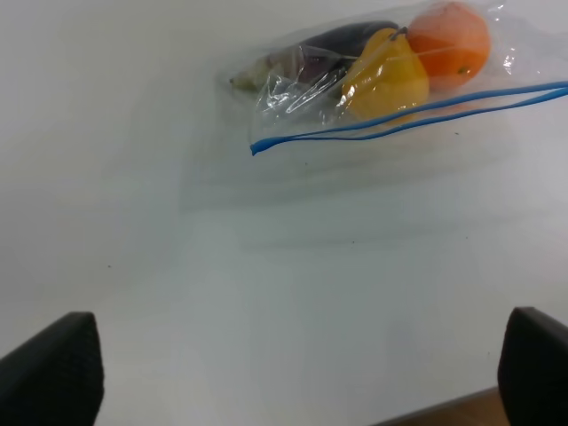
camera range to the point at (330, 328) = 36.3 cm
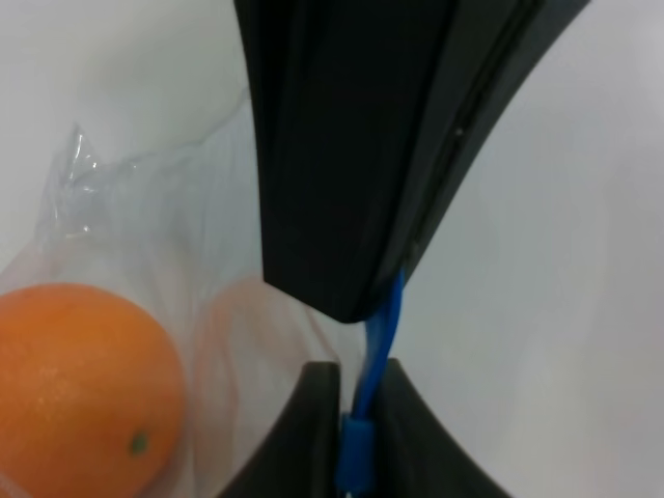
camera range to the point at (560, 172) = 18.7 cm
